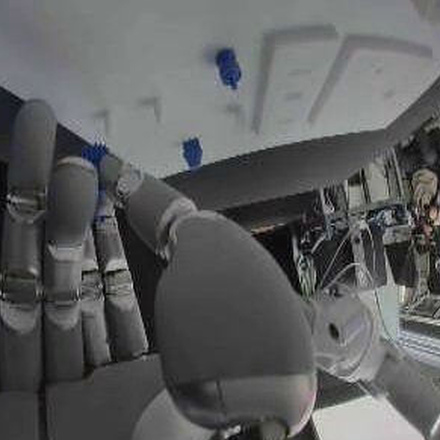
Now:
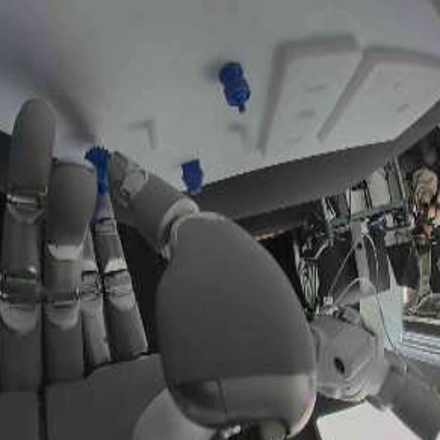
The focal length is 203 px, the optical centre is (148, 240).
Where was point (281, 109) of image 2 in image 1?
[271, 91]
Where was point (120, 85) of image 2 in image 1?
[129, 65]
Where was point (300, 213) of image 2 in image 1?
[298, 206]
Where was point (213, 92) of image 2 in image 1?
[210, 75]
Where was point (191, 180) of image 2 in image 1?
[192, 158]
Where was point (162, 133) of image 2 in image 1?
[164, 112]
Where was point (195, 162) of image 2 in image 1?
[195, 141]
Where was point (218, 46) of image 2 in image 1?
[213, 34]
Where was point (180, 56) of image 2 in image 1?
[181, 42]
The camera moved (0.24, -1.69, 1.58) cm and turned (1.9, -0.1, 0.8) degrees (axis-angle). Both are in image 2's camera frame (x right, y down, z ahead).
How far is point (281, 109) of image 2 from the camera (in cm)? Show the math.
Match in image 1: (271, 91)
Lens distortion: too large to triangulate
Depth by eye ≈ 11.2 cm
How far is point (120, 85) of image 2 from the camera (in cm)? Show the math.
Match in image 1: (129, 65)
Lens distortion: too large to triangulate
Depth by eye ≈ 9.5 cm
